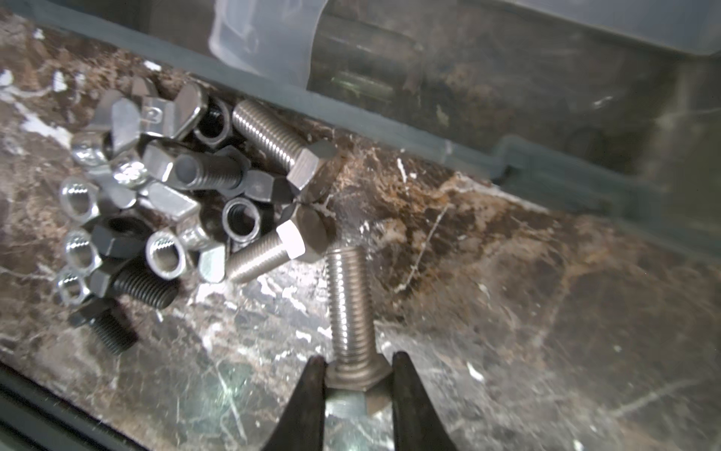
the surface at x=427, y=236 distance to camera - 12.0 centimeters.
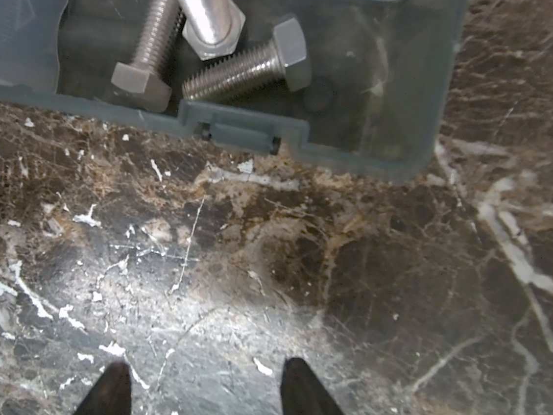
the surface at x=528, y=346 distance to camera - 16.1 centimeters.
